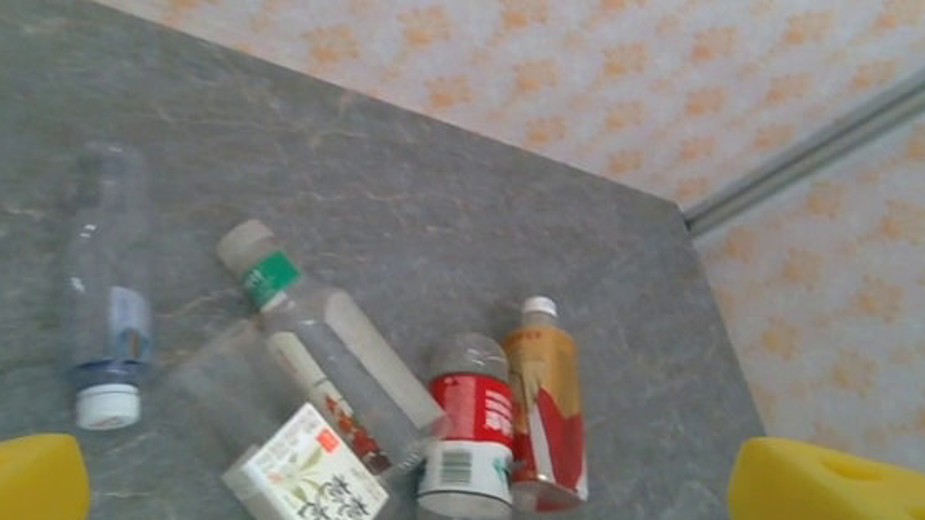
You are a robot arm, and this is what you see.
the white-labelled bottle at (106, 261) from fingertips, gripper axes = 7 inches left / 5 inches down / 11 inches forward.
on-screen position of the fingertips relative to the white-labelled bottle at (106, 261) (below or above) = Below.
